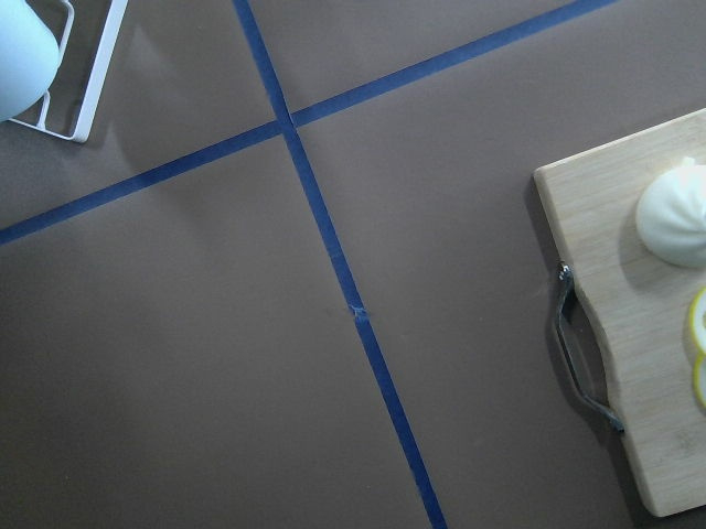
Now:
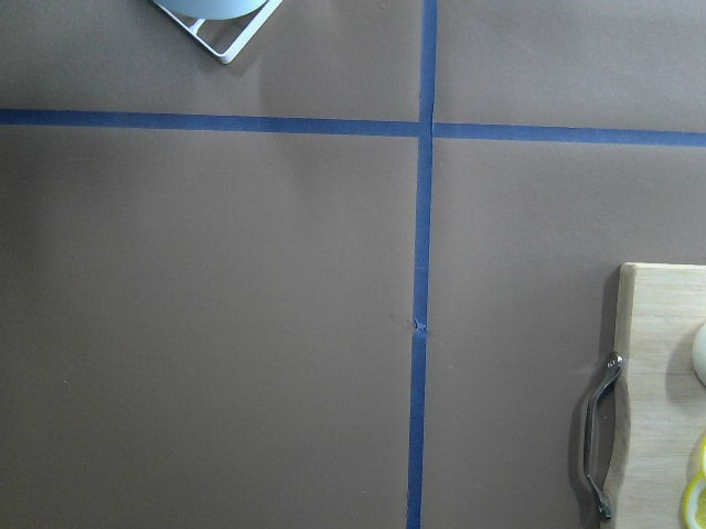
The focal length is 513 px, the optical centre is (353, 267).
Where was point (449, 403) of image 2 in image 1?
[416, 374]
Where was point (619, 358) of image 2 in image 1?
[565, 267]
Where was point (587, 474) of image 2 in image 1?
[583, 394]
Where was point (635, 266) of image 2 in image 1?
[542, 169]
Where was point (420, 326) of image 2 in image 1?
[358, 310]
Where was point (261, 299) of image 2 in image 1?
[201, 341]
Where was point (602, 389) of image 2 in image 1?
[562, 304]
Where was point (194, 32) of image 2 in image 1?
[42, 127]
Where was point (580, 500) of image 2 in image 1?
[589, 422]
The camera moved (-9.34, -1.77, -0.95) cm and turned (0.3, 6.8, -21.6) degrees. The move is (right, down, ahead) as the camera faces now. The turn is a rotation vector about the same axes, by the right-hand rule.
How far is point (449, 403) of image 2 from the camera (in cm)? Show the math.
In image 1: (416, 374)
Lens distortion: small
Corrected for the turn = (416, 374) rotated by (-0.3, -6.8, 21.6) degrees = (312, 381)
Parallax in x = 312 - 449 = -137 px
Pixels from centre = 312 - 353 = -41 px
Depth = (focal length * move right - pixels from centre * move ahead) / parallax = (513 * (-9.34) - (-41) * (-0.95)) / (-137) = (-4791.42 - 38.95) / (-137) = -4830.37 / (-137) = 35.3 cm
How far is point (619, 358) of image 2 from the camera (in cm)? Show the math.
In image 1: (565, 267)
Lens distortion: small
Corrected for the turn = (565, 267) rotated by (-0.3, -6.8, 21.6) degrees = (484, 334)
Parallax in x = 484 - 619 = -135 px
Pixels from centre = 484 - 353 = 131 px
Depth = (focal length * move right - pixels from centre * move ahead) / parallax = (513 * (-9.34) - 131 * (-0.95)) / (-135) = (-4791.42 - (-124.45)) / (-135) = -4666.97 / (-135) = 34.6 cm
